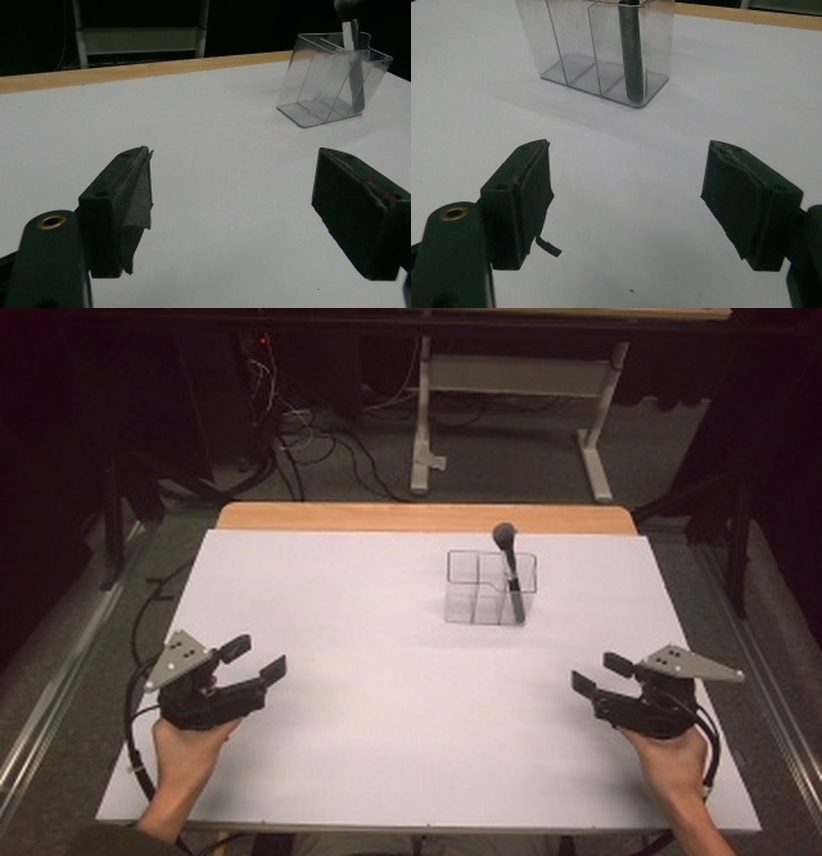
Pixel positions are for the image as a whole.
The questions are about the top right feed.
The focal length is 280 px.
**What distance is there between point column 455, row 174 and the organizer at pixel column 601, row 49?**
5.9 inches.

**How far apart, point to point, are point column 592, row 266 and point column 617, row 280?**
0.6 inches.

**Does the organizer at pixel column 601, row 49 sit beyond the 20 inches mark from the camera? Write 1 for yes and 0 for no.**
0

